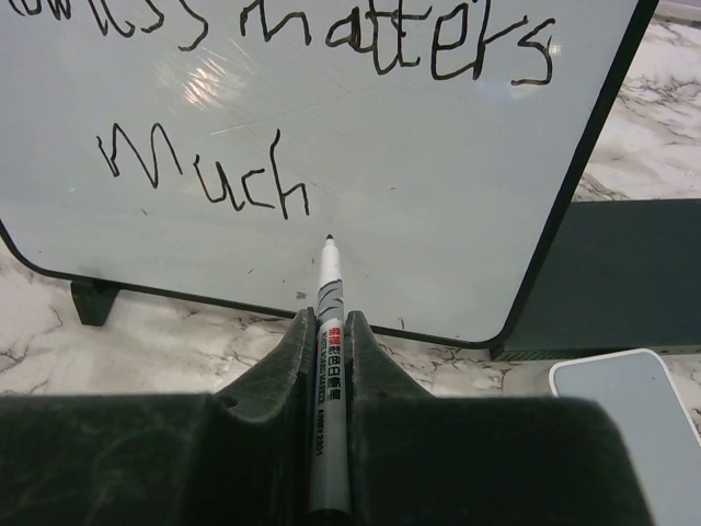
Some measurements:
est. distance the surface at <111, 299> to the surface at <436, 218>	211 mm
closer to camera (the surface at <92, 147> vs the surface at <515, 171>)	the surface at <515, 171>
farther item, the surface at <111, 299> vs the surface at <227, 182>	the surface at <111, 299>
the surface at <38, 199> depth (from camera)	227 mm
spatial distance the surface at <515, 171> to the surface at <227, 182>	127 mm
